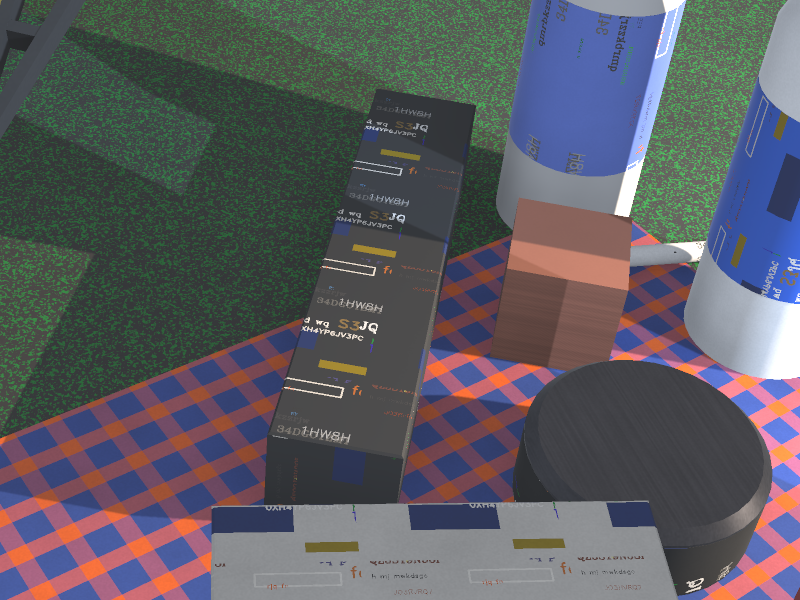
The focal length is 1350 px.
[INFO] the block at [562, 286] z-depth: 502mm.
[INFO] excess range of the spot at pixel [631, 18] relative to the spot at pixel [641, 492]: 74mm.
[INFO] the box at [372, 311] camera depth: 486mm.
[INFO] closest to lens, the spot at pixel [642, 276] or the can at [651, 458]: The can at [651, 458].
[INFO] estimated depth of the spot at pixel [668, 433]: 459mm.
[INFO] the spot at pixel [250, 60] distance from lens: 680mm.
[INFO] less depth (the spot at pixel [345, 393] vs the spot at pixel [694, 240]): The spot at pixel [345, 393].
